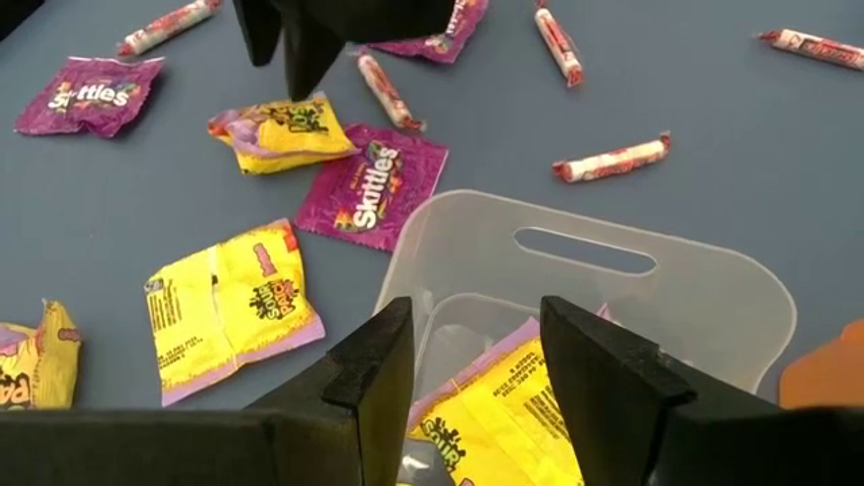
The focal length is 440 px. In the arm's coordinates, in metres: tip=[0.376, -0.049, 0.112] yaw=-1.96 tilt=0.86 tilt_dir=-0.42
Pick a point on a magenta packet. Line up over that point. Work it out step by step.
Magenta packet: at (375, 185)
Spot straight below the gripper: (453, 390)
Gap right in the image ≈ -0.043 m
Gap up in the image ≈ 0.124 m
Image right, in the arm's axes = (cos(yaw), sin(yaw)) = (cos(-1.96), sin(-1.96)) = (-0.379, -0.925)
Image up, in the arm's axes = (-sin(yaw), cos(yaw)) = (0.925, -0.379)
Move = gap right × image right + gap up × image up = -0.043 × (-0.379, -0.925) + 0.124 × (0.925, -0.379) = (0.131, -0.007) m
Goal = tip + move = (0.376, -0.049) + (0.131, -0.007) = (0.507, -0.056) m
Distance to move = √(0.131² + (-0.007)²) = 0.131 m
Lined up before moving (within 0.02 m)? 0.131 ≥ 0.02, so no
